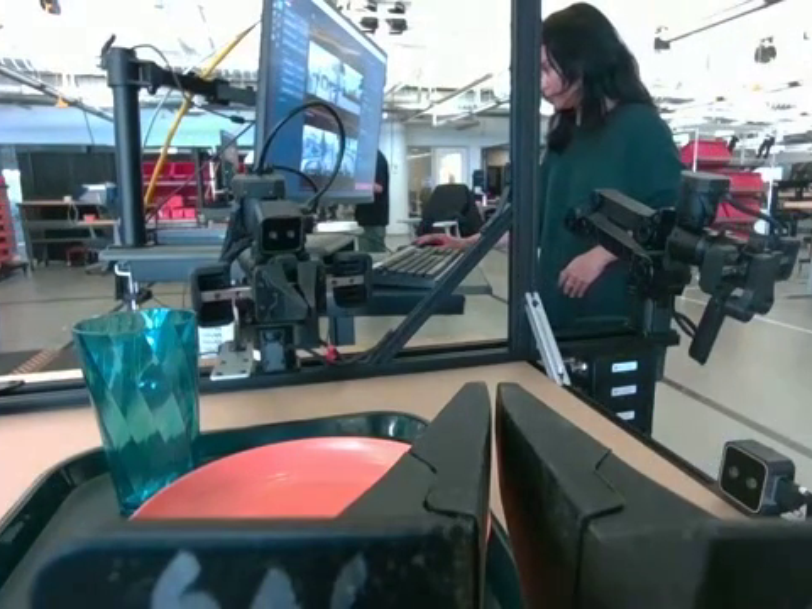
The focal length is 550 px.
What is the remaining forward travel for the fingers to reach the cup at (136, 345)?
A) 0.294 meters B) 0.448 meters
A)
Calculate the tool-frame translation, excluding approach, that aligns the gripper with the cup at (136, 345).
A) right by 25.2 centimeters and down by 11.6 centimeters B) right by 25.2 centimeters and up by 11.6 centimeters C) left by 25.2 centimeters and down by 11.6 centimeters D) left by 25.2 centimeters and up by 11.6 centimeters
C)
